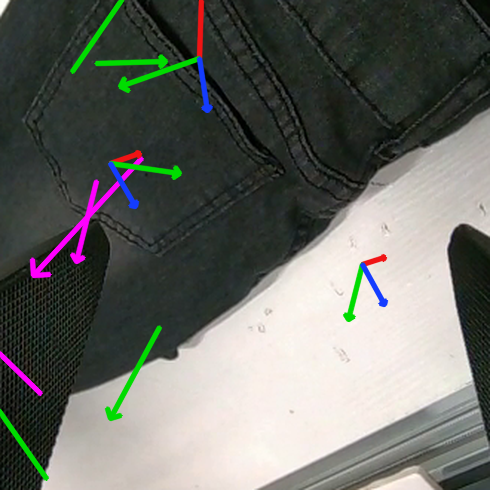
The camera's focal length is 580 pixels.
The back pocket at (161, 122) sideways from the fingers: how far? It's 6.3 centimetres to the left.
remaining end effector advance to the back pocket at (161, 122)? The back pocket at (161, 122) is 11.5 centimetres ahead.
